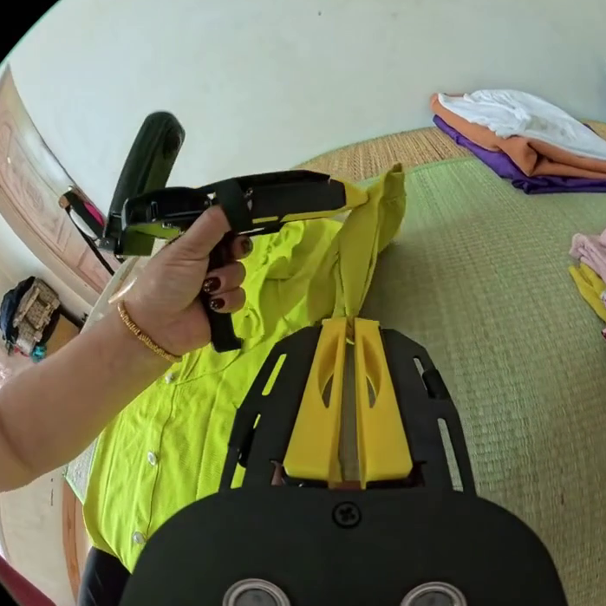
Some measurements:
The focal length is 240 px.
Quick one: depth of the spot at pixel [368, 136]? 0.69 meters
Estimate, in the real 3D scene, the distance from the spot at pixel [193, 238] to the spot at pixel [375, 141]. 0.75 meters
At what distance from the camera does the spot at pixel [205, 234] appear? 0.15 meters
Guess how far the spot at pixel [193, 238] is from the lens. 0.15 meters
